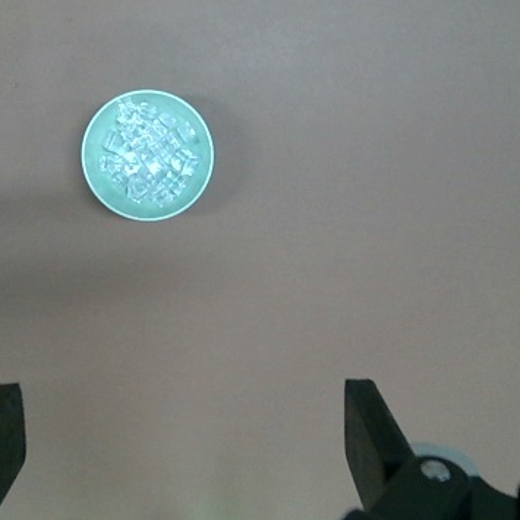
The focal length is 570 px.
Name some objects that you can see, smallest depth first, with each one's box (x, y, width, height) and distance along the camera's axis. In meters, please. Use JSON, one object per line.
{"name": "clear ice cube", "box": [117, 100, 21, 25], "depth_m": 0.597}
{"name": "clear ice cube", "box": [104, 130, 22, 24], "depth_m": 0.604}
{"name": "clear ice cube", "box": [100, 154, 23, 20], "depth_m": 0.608}
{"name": "mint green bowl", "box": [82, 89, 132, 132], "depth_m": 0.613}
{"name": "clear ice cube", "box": [126, 174, 25, 30], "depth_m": 0.613}
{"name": "clear ice cube", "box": [152, 187, 22, 21], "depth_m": 0.613}

